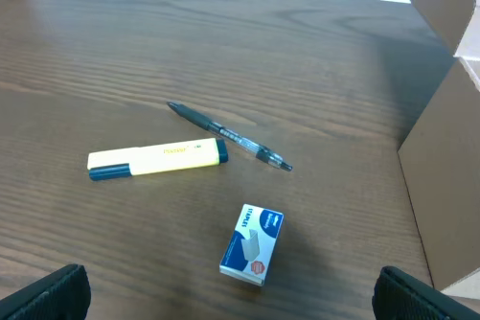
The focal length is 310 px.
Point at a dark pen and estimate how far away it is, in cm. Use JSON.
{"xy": [263, 153], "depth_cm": 27.9}
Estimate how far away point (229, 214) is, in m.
0.25
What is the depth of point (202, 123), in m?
0.30
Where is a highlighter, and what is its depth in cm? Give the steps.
Location: (195, 153)
Edges: (87, 167), (226, 150)
Span in pixels = √((226 − 87)² + (167 − 150)²) = 140 px
Real span ≈ 11.6 cm
Depth = focal length × real span ÷ span in pixels = 310 × 11.6 ÷ 140 = 25.7 cm
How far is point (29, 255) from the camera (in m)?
0.22
